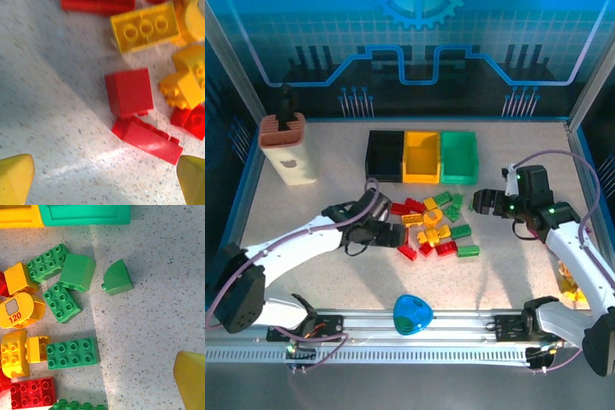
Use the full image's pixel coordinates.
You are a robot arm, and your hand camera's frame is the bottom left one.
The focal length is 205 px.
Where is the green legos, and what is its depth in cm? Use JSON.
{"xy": [60, 301], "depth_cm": 26.8}
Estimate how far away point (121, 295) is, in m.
0.260
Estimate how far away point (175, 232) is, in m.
0.253
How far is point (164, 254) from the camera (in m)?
0.252
